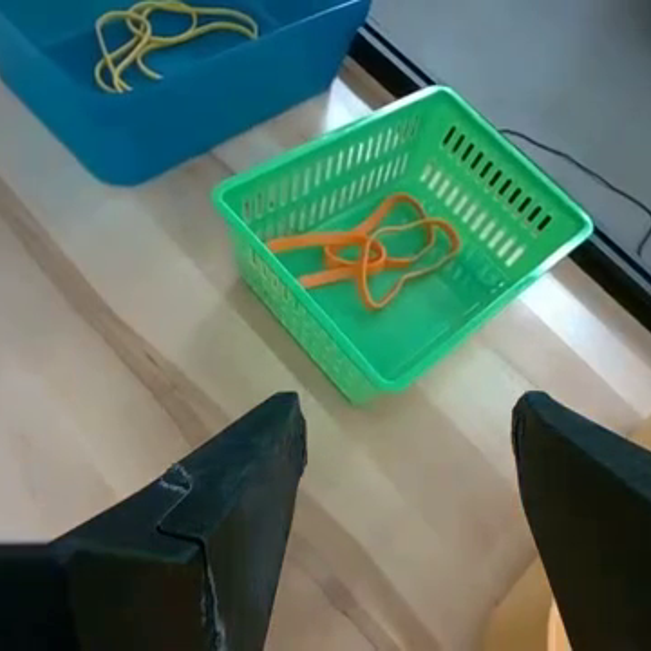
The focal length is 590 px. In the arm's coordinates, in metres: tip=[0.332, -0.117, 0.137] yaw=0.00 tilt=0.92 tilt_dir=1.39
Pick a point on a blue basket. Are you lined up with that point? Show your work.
Blue basket: pixel (234, 80)
Where the gripper would land if lowered straight down: (305, 554)
Error right in the picture ≈ -0.052 m
Error up in the picture ≈ 0.208 m
Picture right, in the arm's axes = (cos(yaw), sin(yaw)) = (cos(0.00), sin(0.00)) = (1.000, 0.000)
Picture up, in the arm's axes = (-sin(yaw), cos(yaw)) = (0.000, 1.000)
Move = error right × picture right + error up × picture up = -0.052 × (1.000, 0.000) + 0.208 × (0.000, 1.000) = (-0.052, 0.208) m
Target = tip + move = (0.332, -0.117) + (-0.052, 0.208) = (0.280, 0.091) m
Distance to move = √((-0.052)² + 0.208²) = 0.214 m
Lined up (within 0.02 m)? 0.214 ≥ 0.02, so no
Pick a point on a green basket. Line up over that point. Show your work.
Green basket: pixel (424, 150)
Where the gripper would land if lowered straight down: (305, 554)
Error right in the picture ≈ 0.053 m
Error up in the picture ≈ 0.210 m
Picture right, in the arm's axes = (cos(yaw), sin(yaw)) = (cos(0.00), sin(0.00)) = (1.000, 0.000)
Picture up, in the arm's axes = (-sin(yaw), cos(yaw)) = (0.000, 1.000)
Move = error right × picture right + error up × picture up = 0.053 × (1.000, 0.000) + 0.210 × (0.000, 1.000) = (0.053, 0.210) m
Target = tip + move = (0.332, -0.117) + (0.053, 0.210) = (0.385, 0.093) m
Distance to move = √(0.053² + 0.210²) = 0.217 m
Lined up before moving (within 0.02 m)? 0.217 ≥ 0.02, so no
